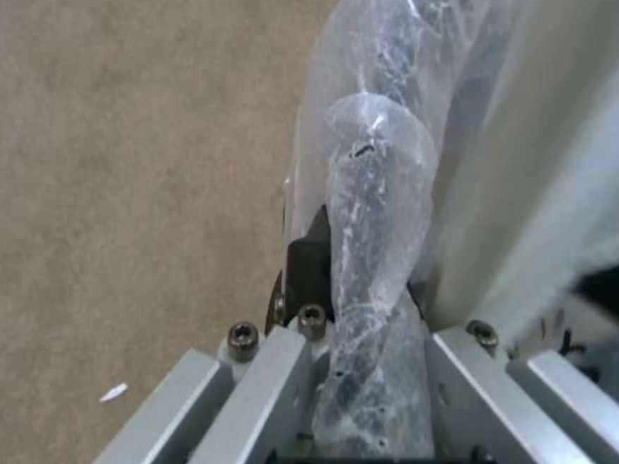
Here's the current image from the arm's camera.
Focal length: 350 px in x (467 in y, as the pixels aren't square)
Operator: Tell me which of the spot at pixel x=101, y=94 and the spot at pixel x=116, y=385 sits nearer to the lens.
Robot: the spot at pixel x=116, y=385
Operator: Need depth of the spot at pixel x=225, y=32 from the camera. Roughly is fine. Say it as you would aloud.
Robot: twenty-six inches
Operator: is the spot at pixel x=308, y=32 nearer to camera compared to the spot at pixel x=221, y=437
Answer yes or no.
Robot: no
